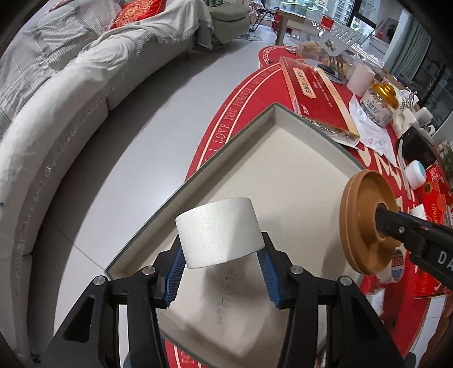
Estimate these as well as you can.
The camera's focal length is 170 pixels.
how far is the white tape roll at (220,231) from the camera along each axis (x right, y down, z forward)? give three numbers in inches.
Answer:
(0.0, 0.8, 3.4)
